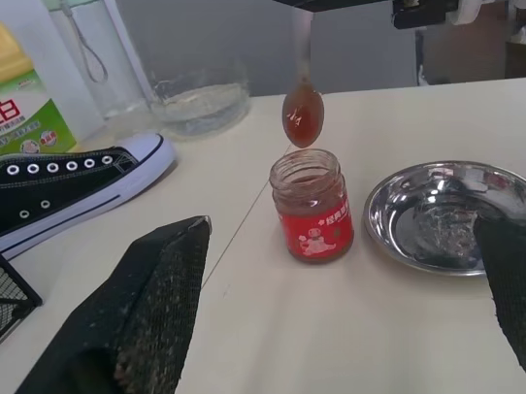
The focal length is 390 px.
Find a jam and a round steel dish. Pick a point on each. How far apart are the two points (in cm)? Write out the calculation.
Jam: pixel (298, 203), depth ≈ 27.5 cm
Round steel dish: pixel (421, 213), depth ≈ 33.0 cm
Gap across the image ≈ 10.4 cm
Depth gap = 33.0 - 27.5 = 5.5 cm
Straight-line distance = √(gap across the image² + depth gap²) = √(10.4² + 5.5²) = 11.8 cm
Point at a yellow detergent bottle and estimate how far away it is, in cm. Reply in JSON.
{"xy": [33, 127], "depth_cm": 47.5}
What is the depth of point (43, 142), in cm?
48.7
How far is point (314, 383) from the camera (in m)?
0.23
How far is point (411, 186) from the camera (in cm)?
34.2
